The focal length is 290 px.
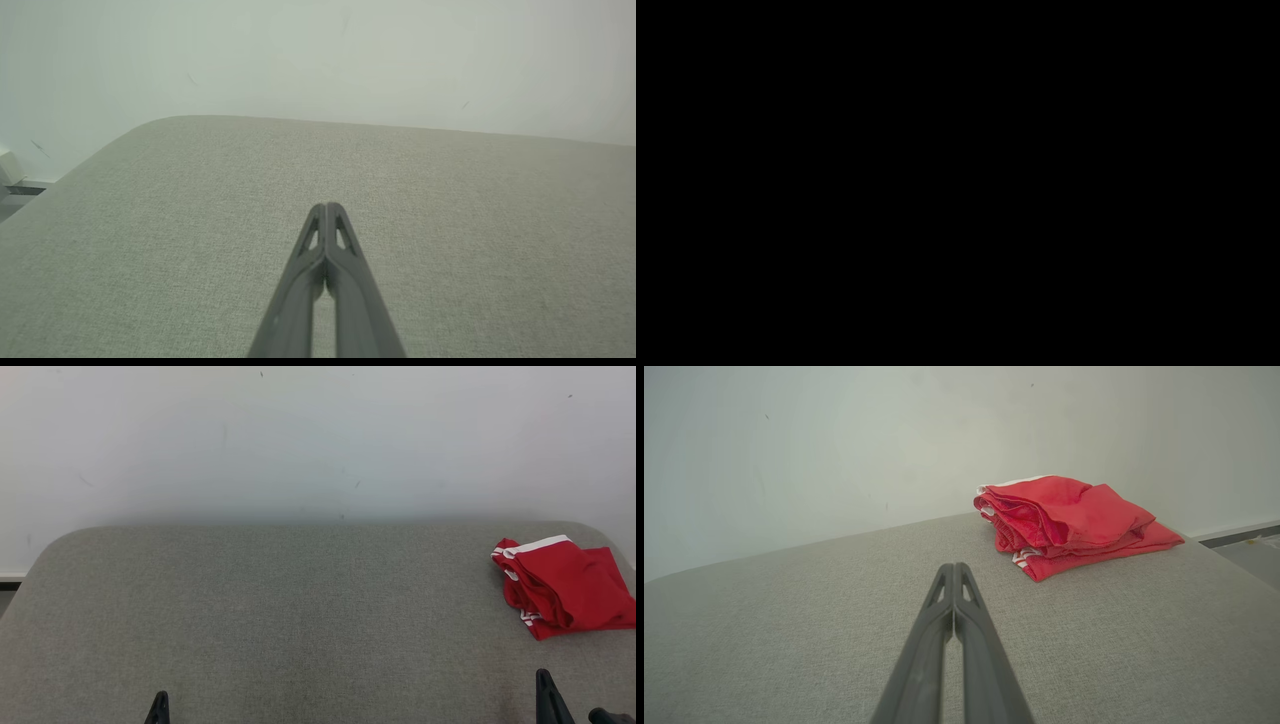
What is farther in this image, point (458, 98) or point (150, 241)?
point (458, 98)

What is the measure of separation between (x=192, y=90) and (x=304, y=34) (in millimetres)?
272

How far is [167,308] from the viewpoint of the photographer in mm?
191

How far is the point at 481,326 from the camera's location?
185mm

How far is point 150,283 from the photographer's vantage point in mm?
206

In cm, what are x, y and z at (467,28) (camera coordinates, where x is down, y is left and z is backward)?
(-28.3, -28.1, -54.8)

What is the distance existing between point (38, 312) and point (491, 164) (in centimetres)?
46.7

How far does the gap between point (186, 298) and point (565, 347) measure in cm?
26.5

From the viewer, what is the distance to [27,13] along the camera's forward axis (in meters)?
0.58

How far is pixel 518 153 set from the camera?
15.62 inches

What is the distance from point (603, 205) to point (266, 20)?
0.59 meters

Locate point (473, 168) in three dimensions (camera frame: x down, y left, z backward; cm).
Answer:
(-1.3, -19.1, -34.6)

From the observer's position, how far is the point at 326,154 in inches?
14.38

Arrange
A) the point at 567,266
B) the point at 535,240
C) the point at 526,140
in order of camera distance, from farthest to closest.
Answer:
the point at 526,140
the point at 535,240
the point at 567,266

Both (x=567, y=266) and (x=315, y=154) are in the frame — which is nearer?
(x=567, y=266)

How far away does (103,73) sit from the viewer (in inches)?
24.92

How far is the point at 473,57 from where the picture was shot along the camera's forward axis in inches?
22.42

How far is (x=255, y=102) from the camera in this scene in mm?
646

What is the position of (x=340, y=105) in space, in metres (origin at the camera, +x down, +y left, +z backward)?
(-0.160, -0.051, -0.636)

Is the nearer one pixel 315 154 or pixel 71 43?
pixel 315 154

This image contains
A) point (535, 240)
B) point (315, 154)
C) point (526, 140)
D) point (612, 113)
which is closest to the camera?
point (535, 240)

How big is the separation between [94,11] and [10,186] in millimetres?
553

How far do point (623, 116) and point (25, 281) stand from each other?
1006 millimetres
